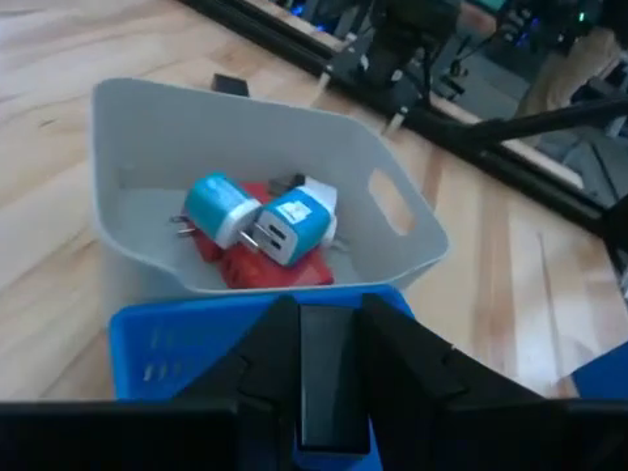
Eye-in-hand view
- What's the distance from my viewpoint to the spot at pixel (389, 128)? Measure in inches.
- 21 inches.
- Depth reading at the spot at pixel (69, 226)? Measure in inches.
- 10 inches.
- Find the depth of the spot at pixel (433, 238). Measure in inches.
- 10 inches.
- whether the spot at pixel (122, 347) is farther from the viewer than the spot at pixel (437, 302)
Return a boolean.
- False
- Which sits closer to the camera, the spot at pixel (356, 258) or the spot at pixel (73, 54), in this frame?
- The spot at pixel (356, 258).
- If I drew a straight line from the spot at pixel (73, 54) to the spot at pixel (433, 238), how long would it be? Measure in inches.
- 14 inches.
